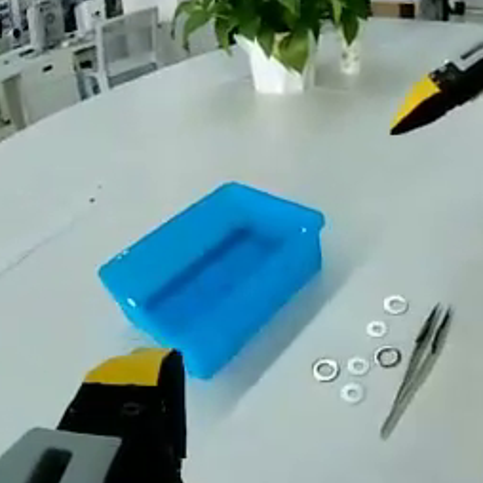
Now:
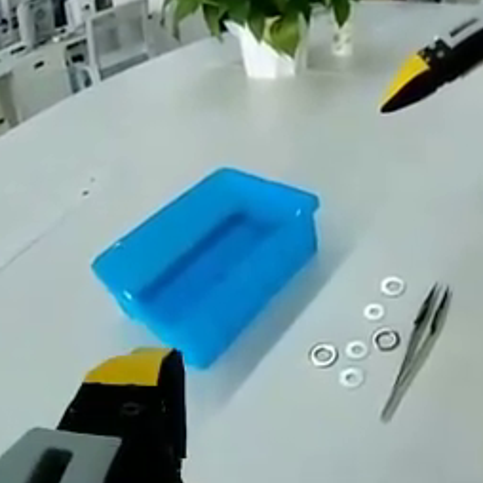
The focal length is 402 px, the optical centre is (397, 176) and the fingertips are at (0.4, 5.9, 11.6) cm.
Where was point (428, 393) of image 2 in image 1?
[429, 410]
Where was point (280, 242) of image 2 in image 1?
[285, 257]
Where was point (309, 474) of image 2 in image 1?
out of view
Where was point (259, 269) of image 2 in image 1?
[265, 283]
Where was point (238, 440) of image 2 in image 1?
[240, 449]
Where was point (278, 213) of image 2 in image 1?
[284, 229]
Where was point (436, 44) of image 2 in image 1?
[446, 67]
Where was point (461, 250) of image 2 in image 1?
[463, 271]
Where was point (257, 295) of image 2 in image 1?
[262, 309]
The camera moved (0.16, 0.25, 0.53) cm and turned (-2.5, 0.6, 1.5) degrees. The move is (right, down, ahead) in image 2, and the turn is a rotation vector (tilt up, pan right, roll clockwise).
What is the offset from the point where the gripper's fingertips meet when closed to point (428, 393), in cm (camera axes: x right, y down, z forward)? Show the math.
Same point in image 1: (429, 410)
Lens distortion: too large to triangulate
Depth: about 22.8 cm
Right of the camera: about 2.0 cm
Down from the camera: about 13.8 cm
From the fingertips = (right, down, depth) - fingertips = (2.0, 13.8, 22.8) - (0.4, 5.9, 11.6) = (1.6, 7.9, 11.2) cm
If I closed now, would that point be between the fingertips? no
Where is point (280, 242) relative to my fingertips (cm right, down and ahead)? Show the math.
Same point in image 1: (285, 257)
Lens distortion: small
Without the rotation = (285, 257) rotated by (2.5, -0.6, -1.5) degrees = (283, 242)
Shift in x = 283 - 280 = 3 px, too small to triangulate
Depth: about 29.1 cm
Right of the camera: about -8.8 cm
Down from the camera: about 5.0 cm
From the fingertips = (right, down, depth) - fingertips = (-8.8, 5.0, 29.1) - (0.4, 5.9, 11.6) = (-9.2, -0.9, 17.5) cm
If I closed now, would that point be between the fingertips? no
